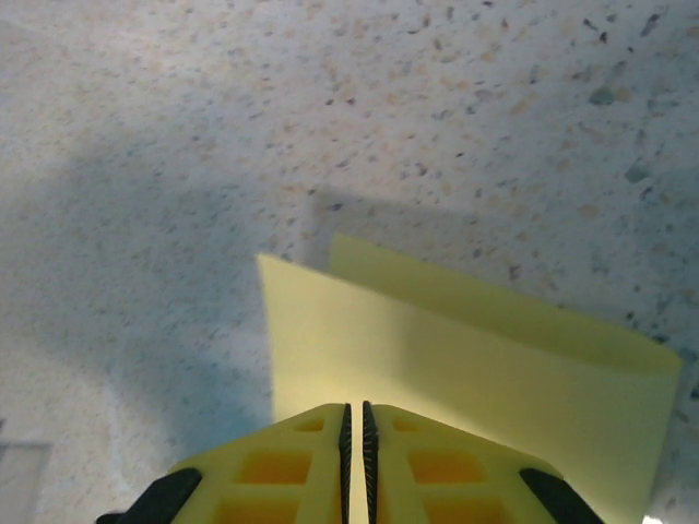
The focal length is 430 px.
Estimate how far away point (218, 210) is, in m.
0.170
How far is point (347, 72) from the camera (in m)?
0.126
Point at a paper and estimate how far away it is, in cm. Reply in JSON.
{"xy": [566, 388], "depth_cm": 9.3}
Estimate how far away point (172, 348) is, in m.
0.201
